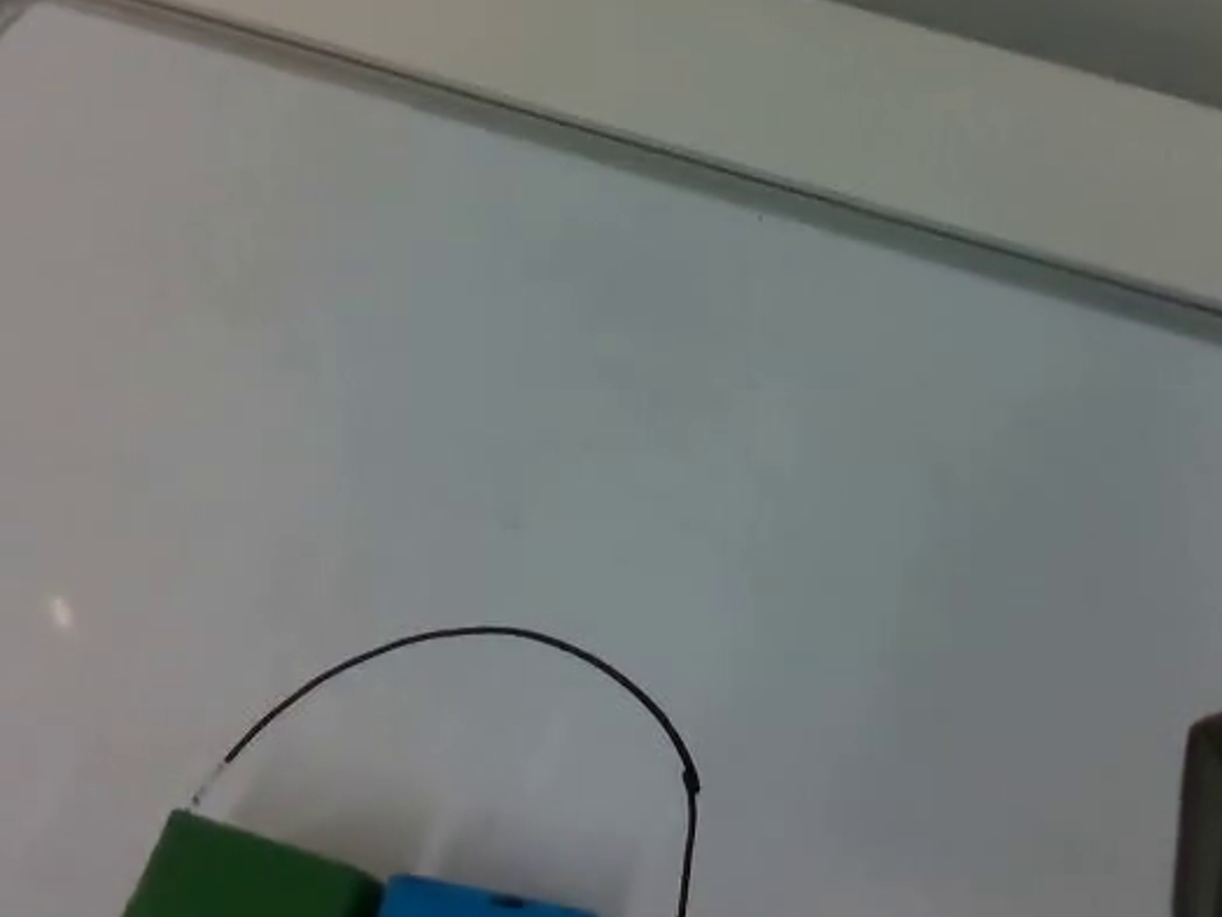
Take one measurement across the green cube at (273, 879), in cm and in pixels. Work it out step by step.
Real span ≈ 5.4 cm
Edge pixels: (141, 879), (374, 879)
Span in the image = 374 - 141 = 233 px
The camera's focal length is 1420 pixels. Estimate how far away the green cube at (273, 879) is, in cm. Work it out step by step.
Depth = focal length * real span / span in the image = 1420 * 5.4 / 233 = 32.9 cm
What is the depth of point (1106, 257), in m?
0.487
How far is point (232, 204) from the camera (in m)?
0.500
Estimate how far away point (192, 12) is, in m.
0.544
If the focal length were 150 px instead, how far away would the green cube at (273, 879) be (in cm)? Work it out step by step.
Depth = focal length * real span / span in the image = 150 * 5.4 / 233 = 3.5 cm
